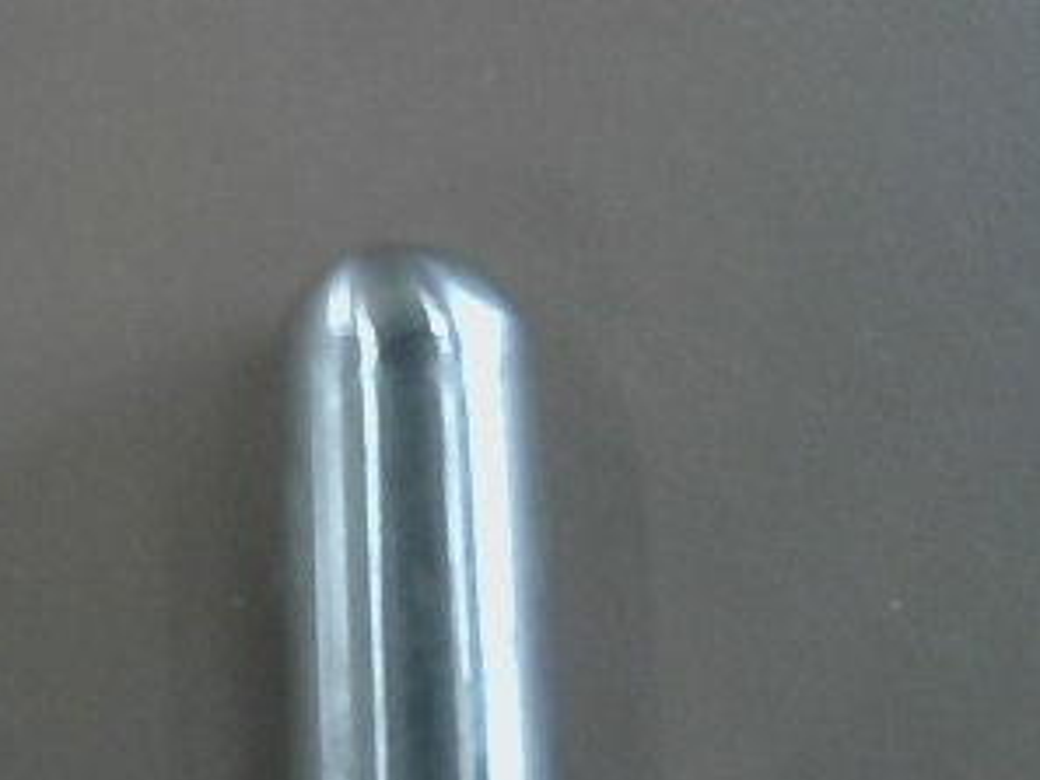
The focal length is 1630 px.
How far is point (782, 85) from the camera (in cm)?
17.0
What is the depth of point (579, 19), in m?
0.17
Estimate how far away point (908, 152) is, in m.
0.17
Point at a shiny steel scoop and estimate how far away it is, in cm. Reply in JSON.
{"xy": [414, 568], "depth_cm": 14.4}
